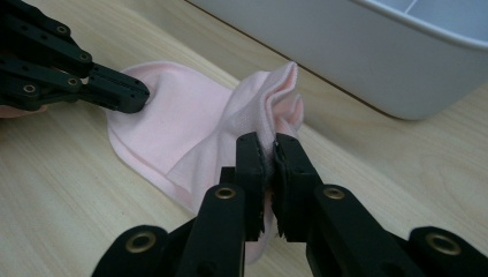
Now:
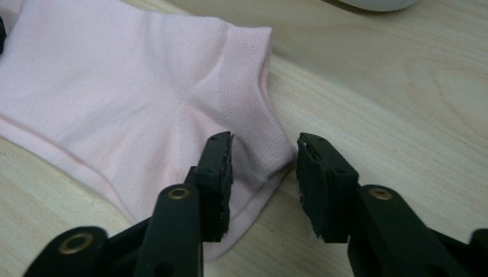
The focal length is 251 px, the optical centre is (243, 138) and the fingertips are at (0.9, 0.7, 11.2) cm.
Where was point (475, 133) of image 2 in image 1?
[468, 216]
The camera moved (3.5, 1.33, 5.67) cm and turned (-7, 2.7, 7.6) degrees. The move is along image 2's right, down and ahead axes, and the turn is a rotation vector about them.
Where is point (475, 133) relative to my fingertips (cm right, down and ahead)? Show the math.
Match in image 1: (468, 216)
Lens distortion: small
With the camera's turn undone = (468, 216) rotated by (7, -2.7, -7.6) degrees = (449, 154)
Shift in x = 449 − 475 = -26 px
Pixels from centre = 449 − 243 = 206 px
Depth = (focal length × move right − pixels from centre × move ahead) / shift = (251 × 3.5 − 206 × 5.67) / (-26) = (878.5 − 1168.02) / (-26) = -289.52 / (-26) = 11.1 cm
Right of the camera = (x − centre x) × depth / focal length = (475 − 243) × 11.1 / 251 = 10.3 cm
Down from the camera = (y − centre y) × depth / focal length = (133 − 138) × 11.1 / 251 = -0.2 cm
From the fingertips = (right, down, depth) − fingertips = (10.3, -0.2, 11.1) − (0.9, 0.7, 11.2) = (9.4, -0.9, -0.1) cm
Would closing now pinch that exact spot? no
